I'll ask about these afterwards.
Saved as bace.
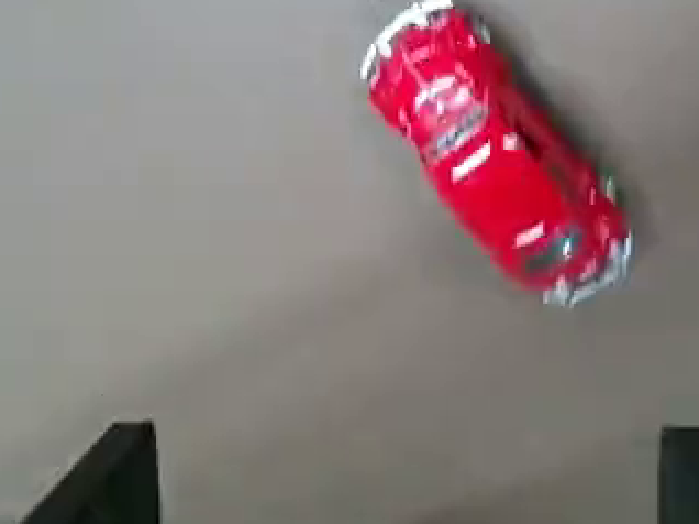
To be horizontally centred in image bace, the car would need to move left.
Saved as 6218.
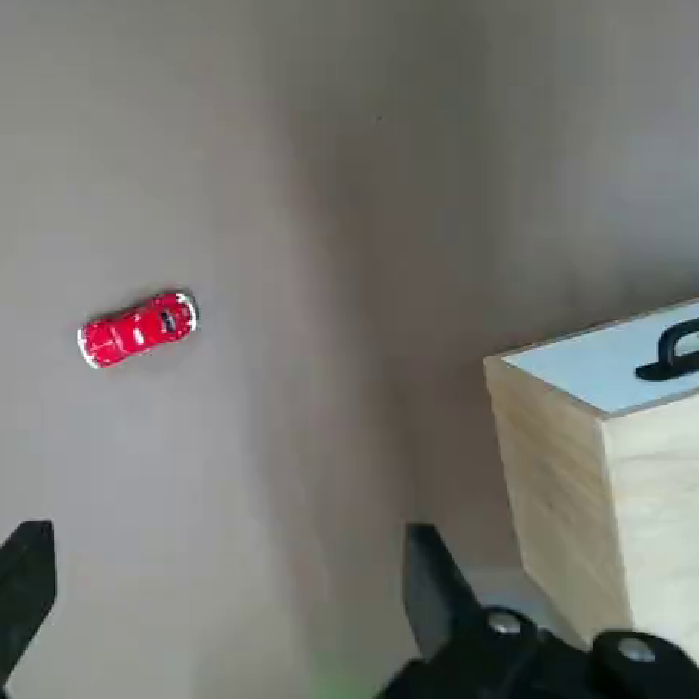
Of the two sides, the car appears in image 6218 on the left.
